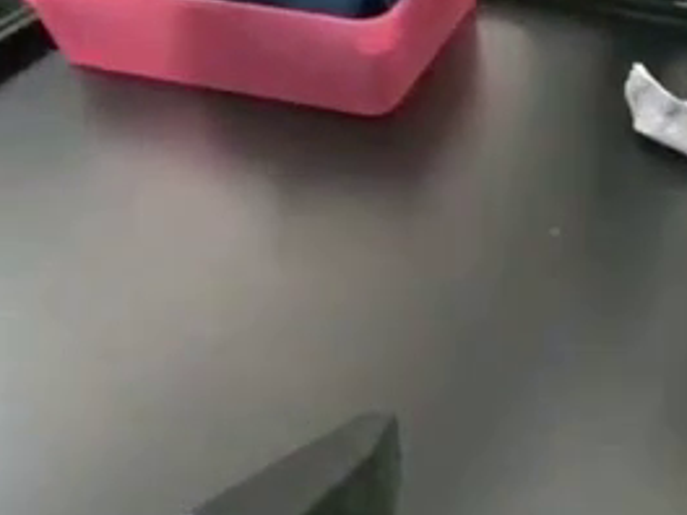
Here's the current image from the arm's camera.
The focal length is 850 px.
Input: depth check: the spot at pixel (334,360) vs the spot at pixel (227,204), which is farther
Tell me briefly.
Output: Looks like the spot at pixel (227,204).
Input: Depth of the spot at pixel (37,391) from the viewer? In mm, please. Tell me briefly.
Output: 404mm.
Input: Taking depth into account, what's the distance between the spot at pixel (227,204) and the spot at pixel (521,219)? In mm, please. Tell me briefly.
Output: ~159mm
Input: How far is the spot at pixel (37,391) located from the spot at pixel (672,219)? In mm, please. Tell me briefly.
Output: Roughly 311mm in a straight line.
